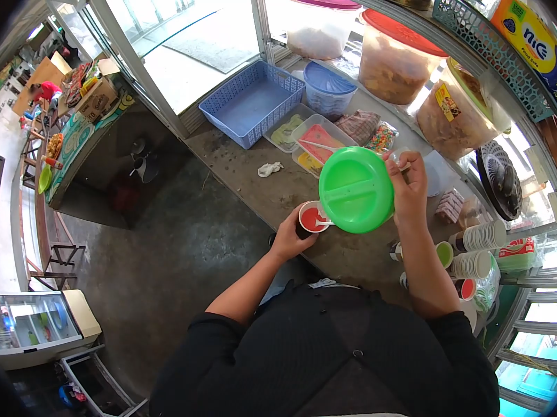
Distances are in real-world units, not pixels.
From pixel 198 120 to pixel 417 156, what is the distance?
654 millimetres

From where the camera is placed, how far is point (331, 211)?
398 millimetres

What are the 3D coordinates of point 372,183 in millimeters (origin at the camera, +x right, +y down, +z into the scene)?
(154, -41, 325)

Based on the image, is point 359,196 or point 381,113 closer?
point 359,196

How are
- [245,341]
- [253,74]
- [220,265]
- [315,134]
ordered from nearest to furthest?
[245,341]
[315,134]
[253,74]
[220,265]

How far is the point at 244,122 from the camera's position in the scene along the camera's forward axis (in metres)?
0.680

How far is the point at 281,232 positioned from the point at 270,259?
0.234 feet

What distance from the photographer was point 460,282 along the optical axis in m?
0.471

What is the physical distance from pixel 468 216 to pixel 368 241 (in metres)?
0.426

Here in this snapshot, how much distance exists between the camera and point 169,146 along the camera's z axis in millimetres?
1793

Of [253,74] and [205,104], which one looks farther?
[253,74]

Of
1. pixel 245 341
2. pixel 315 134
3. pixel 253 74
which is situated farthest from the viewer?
pixel 253 74

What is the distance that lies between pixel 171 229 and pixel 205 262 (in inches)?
17.18

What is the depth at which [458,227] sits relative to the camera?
565 millimetres

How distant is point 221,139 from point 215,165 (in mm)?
95

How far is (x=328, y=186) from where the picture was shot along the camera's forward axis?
1.304 feet

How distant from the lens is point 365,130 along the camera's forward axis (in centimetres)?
61.6

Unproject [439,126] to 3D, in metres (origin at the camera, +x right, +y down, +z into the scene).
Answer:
(0.374, -0.193, 0.367)

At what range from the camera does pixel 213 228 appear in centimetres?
156.7

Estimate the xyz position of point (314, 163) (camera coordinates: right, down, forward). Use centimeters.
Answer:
(10.5, -13.5, 62.1)

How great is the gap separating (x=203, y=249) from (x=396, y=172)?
4.977 ft

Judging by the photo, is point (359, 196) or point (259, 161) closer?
point (359, 196)

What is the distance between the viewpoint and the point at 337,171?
0.377 m
